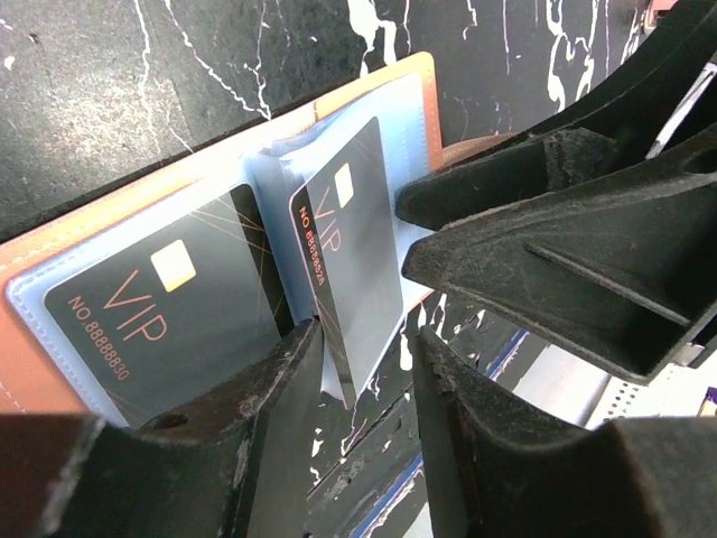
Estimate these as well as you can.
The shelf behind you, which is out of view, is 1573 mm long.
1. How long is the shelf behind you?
1573 mm
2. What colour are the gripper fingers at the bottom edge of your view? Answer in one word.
Black
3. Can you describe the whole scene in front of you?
An open card holder with an orange-brown edge lies on a dark surface with white, marble-like veins, and it holds dark cards in clear sleeves. My black gripper fingers are at the bottom of the view, close to one of the sleeves. Another black, jaw-like object reaches in from the right.
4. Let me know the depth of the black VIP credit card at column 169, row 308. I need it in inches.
4.7 inches
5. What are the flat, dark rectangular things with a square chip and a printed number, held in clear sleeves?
VIP cards
